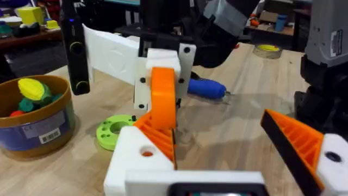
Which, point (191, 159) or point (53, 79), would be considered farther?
point (53, 79)

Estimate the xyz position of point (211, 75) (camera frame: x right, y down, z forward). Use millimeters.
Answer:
(126, -79, 637)

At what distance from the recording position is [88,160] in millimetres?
344

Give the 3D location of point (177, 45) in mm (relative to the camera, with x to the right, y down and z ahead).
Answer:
(5, -56, 204)

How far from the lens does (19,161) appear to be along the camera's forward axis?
338mm

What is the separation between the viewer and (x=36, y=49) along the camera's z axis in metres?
2.816

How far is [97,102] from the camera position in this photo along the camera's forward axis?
492 millimetres

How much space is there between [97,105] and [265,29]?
2.204 m

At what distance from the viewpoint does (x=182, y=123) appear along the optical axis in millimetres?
435

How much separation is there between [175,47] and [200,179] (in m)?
0.151

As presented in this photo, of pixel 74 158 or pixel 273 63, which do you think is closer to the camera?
pixel 74 158

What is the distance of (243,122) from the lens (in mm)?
443

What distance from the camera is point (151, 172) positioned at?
0.086 meters

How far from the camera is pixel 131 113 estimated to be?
1.503 ft

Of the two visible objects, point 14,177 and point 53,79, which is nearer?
point 14,177

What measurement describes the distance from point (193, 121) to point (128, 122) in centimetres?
14.3

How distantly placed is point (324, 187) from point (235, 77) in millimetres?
553
